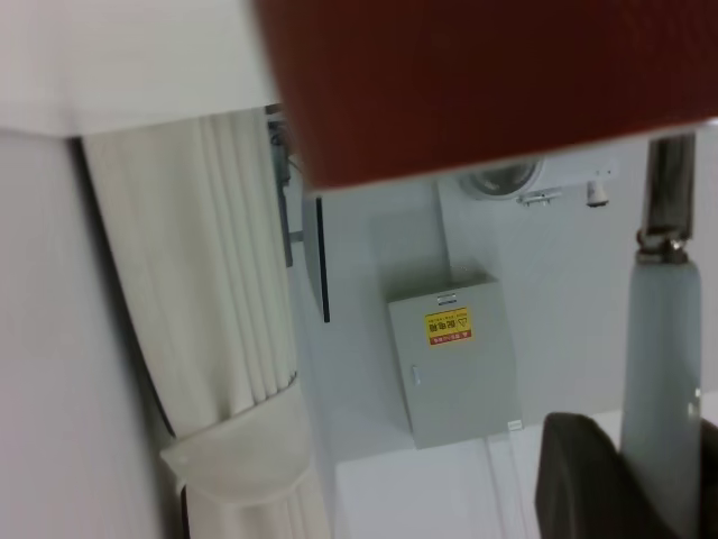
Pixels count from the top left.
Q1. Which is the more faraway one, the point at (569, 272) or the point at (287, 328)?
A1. point at (569, 272)

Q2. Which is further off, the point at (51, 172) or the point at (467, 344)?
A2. point at (467, 344)

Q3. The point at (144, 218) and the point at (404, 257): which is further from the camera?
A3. point at (404, 257)

